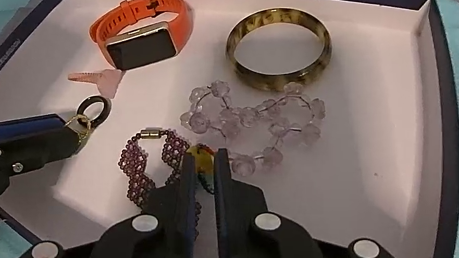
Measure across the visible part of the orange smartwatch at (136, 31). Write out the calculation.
Real span ≈ 6.3 cm
Edges: (98, 45), (192, 13)
Span in the image = √((192 − 98)² + (45 − 13)²) = 99 px
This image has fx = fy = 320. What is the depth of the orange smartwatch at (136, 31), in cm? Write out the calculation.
Distance = focal length × real span ÷ span in the image = 320 × 6.3 ÷ 99 = 20.4 cm
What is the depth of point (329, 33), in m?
0.18
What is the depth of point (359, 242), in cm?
6.7
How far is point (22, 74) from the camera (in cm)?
22.7
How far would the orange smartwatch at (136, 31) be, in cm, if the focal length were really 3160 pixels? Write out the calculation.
Distance = focal length × real span ÷ span in the image = 3160 × 6.3 ÷ 99 = 201.1 cm
